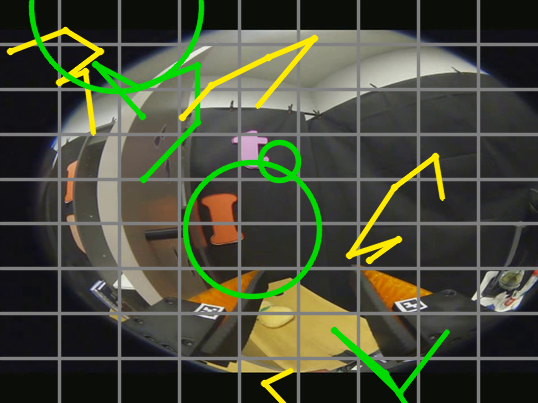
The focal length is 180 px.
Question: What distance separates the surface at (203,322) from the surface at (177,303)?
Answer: Around 2.5 centimetres

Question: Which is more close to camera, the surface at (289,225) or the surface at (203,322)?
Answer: The surface at (203,322)

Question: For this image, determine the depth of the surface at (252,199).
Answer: Around 97.3 centimetres

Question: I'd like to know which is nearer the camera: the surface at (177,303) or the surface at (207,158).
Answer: The surface at (177,303)

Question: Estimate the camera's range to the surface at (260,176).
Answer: Around 98.9 centimetres

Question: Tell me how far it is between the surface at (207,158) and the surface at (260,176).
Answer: Around 30.9 centimetres

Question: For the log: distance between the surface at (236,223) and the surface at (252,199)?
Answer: Around 16.6 centimetres

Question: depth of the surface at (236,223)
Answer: Around 94.4 centimetres

